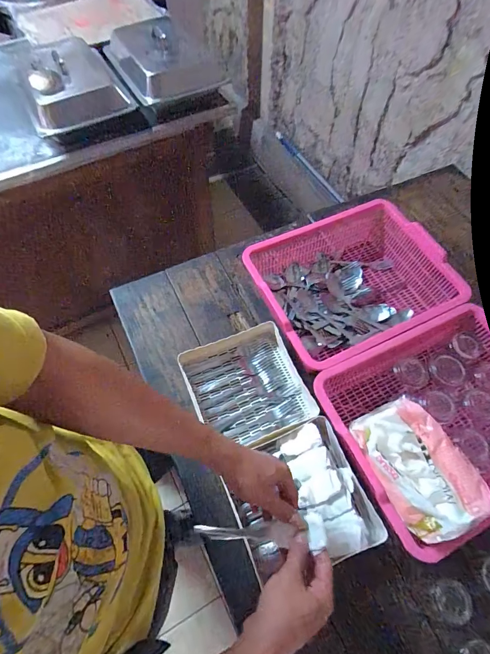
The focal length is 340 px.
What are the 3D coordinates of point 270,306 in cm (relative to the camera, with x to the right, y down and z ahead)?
(5.0, -4.0, 66.3)

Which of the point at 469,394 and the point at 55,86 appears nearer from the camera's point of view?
the point at 469,394

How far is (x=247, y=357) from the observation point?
2.351 feet

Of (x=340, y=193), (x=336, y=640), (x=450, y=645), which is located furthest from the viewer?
(x=340, y=193)

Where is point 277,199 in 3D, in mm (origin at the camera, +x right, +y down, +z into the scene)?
(194, -762, 2034)

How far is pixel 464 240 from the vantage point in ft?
3.186

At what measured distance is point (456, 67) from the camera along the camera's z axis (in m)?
1.012

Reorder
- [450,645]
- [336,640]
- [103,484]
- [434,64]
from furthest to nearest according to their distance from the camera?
[434,64] > [336,640] > [450,645] > [103,484]

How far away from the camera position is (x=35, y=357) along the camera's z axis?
0.306m

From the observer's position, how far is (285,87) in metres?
1.791

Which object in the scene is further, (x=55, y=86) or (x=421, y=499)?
(x=55, y=86)

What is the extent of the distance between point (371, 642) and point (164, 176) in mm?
1184

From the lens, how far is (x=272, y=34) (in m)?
1.603

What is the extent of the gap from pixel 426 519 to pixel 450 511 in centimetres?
3.4

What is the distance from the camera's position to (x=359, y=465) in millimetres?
529

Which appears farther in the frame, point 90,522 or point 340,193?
point 340,193

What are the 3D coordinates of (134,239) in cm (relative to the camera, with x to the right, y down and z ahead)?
(-36.0, -28.4, 109.8)

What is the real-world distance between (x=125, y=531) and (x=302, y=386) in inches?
16.64

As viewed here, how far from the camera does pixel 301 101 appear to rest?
1697mm

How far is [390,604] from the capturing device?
20.15 inches

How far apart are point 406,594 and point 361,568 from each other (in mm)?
69

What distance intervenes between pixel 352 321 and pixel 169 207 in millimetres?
745

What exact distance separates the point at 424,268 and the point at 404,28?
894 millimetres
